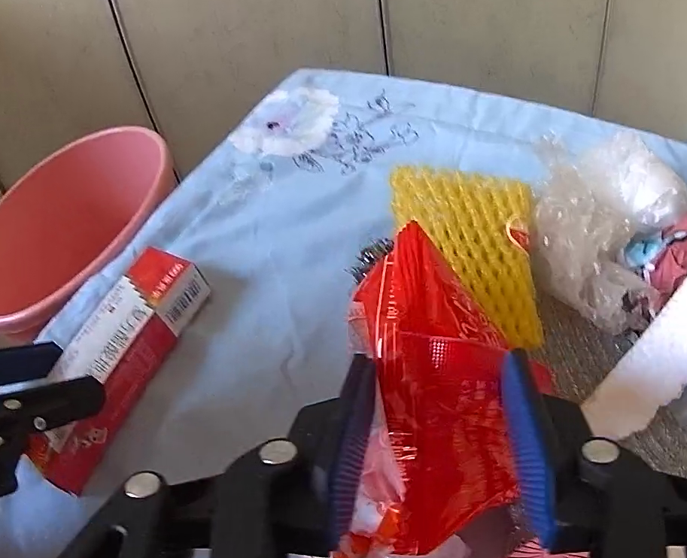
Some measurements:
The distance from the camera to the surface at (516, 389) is 10cm.
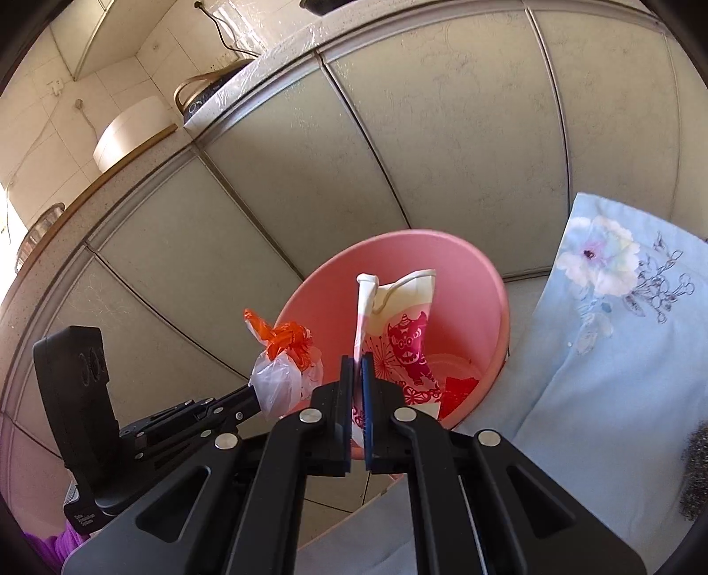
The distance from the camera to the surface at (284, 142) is 50cm.
